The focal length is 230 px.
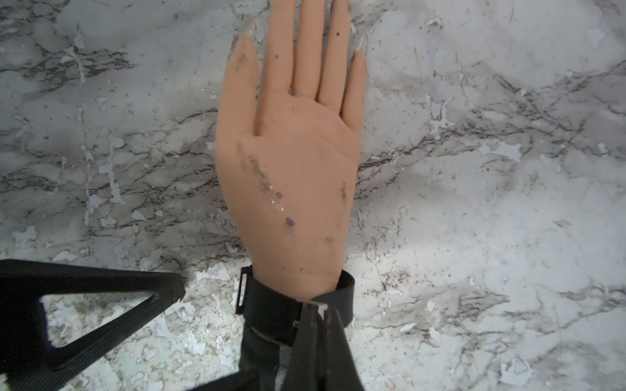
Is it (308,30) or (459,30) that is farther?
(459,30)

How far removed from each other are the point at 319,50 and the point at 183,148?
4.27 inches

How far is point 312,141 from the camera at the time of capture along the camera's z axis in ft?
0.404

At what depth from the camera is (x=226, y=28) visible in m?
0.159

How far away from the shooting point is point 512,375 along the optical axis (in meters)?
0.171

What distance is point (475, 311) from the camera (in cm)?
16.9

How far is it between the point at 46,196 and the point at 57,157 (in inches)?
0.99

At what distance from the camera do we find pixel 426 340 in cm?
16.7

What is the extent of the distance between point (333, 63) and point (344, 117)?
0.032 meters

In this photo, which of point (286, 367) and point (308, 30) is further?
point (308, 30)

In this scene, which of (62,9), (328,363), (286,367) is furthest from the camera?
(62,9)

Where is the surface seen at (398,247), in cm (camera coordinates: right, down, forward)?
(6.1, 3.5, 16.6)

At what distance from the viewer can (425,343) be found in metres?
0.167

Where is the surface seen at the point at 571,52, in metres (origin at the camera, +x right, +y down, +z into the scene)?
(0.198, -0.102, 0.173)

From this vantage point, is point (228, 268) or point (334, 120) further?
point (228, 268)

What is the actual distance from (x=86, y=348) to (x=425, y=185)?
212 millimetres

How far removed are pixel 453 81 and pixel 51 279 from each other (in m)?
0.253

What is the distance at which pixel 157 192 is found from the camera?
0.157 m

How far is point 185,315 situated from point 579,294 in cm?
29.0

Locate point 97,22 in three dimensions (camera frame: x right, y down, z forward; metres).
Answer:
(-0.146, -0.109, 0.155)

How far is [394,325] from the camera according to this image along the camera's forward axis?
166 mm

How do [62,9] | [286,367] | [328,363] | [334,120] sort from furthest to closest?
1. [62,9]
2. [334,120]
3. [286,367]
4. [328,363]

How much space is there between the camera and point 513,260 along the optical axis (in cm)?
17.0
